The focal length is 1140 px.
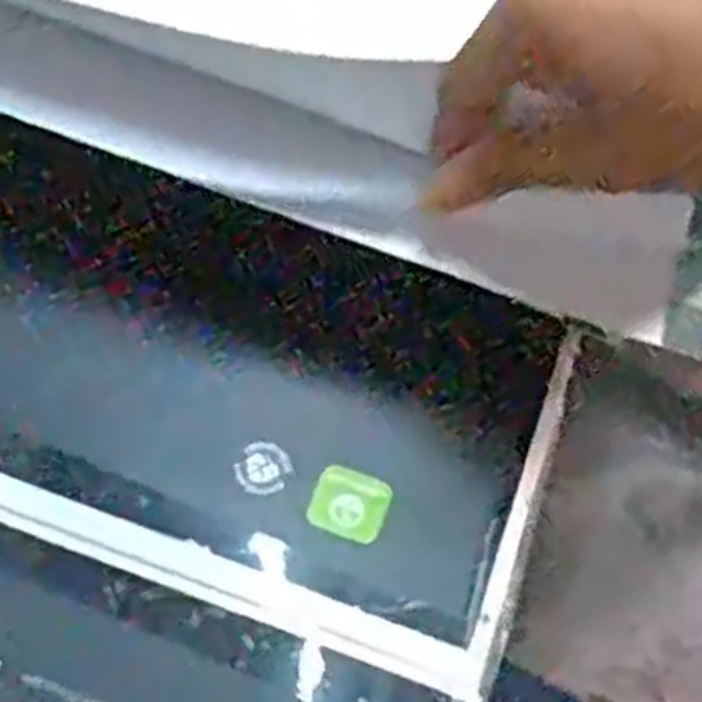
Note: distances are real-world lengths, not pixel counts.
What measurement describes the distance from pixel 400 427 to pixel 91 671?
0.132 metres

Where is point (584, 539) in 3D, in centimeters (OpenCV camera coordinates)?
(25.0, 20.1, 122.1)

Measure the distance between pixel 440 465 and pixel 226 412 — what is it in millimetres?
78

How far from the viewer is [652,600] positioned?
1.206 metres

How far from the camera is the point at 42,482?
0.390 meters

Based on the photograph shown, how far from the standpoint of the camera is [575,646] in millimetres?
1158

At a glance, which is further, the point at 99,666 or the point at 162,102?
the point at 162,102

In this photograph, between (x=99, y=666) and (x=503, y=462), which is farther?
(x=503, y=462)

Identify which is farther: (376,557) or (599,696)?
(599,696)

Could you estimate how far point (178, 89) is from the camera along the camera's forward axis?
401 millimetres

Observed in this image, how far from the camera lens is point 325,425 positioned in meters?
0.406

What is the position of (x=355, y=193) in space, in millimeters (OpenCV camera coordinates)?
(1, -53, 387)

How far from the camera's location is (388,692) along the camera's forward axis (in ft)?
1.197

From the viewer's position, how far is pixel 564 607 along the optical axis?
46.29 inches

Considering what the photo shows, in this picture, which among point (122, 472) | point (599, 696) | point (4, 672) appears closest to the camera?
point (4, 672)

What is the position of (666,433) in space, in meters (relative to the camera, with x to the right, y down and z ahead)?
(0.362, 0.095, 1.308)

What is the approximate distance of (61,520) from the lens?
15.09 inches

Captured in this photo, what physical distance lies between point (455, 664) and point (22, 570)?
5.66 inches

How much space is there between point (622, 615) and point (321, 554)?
2.885 feet

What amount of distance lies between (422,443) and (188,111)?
0.467ft

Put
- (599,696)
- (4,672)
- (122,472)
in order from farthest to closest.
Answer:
(599,696)
(122,472)
(4,672)

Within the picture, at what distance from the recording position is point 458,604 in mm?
379

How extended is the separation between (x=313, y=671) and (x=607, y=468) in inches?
37.62
